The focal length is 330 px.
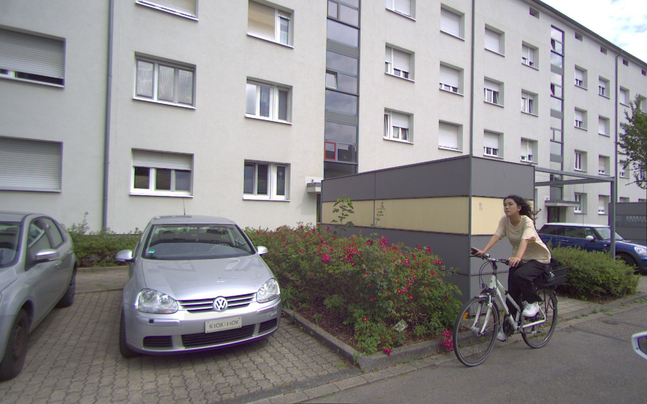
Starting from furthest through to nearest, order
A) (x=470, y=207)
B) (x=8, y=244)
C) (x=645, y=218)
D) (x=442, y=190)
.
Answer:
(x=645, y=218)
(x=442, y=190)
(x=470, y=207)
(x=8, y=244)

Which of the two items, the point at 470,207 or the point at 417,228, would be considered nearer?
the point at 470,207

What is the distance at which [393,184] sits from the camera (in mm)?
6204

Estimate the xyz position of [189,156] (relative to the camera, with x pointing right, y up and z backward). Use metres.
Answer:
(-4.48, 1.52, -10.91)

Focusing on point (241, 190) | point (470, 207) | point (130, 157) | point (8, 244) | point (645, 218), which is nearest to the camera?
point (8, 244)

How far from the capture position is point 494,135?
18.9 meters

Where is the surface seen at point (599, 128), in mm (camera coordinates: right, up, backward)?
(20690, 5559, -25128)

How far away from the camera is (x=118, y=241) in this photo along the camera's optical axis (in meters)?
8.39

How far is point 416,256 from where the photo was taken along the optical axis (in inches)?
175

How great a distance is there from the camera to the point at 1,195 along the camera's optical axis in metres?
8.49

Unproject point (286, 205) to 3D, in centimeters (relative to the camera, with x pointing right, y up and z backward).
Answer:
(-145, -6, -1233)

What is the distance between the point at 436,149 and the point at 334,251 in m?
12.8

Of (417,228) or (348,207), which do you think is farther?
(348,207)

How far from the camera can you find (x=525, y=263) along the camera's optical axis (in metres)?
3.84

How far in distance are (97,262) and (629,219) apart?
70.2 feet

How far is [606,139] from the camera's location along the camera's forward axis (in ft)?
82.4

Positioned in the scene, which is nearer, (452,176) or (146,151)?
(452,176)

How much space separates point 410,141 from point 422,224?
10.6 metres

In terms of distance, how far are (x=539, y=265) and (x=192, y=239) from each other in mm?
5536

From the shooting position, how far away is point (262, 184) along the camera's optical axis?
12213 millimetres

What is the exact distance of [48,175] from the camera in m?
9.12

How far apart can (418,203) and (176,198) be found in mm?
7949

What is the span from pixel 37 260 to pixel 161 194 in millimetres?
6871
